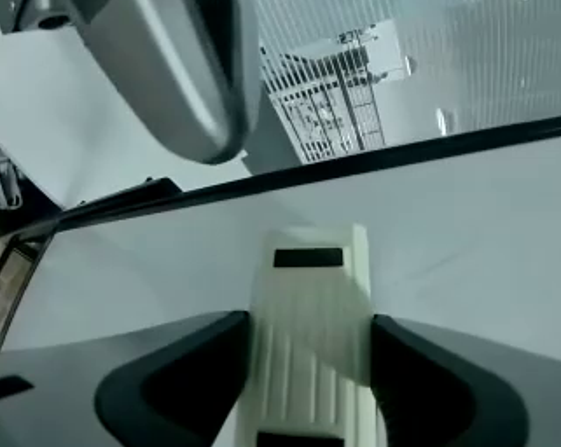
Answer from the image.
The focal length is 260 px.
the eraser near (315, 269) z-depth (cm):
11
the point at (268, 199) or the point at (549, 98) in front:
point at (268, 199)
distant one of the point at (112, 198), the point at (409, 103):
point at (409, 103)
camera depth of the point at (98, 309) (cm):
24
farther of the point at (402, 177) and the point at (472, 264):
point at (402, 177)
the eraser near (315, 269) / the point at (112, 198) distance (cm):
33
